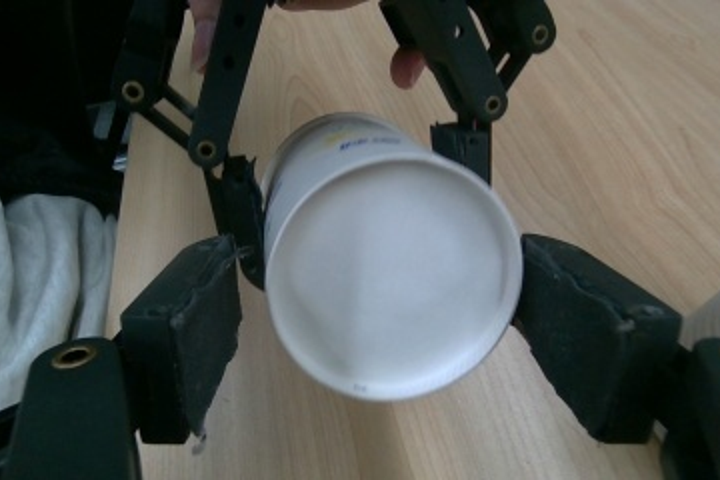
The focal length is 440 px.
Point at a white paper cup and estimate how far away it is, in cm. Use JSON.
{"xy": [393, 251], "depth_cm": 8.6}
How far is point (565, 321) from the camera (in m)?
0.078
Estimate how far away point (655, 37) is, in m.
0.315
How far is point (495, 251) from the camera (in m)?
0.084
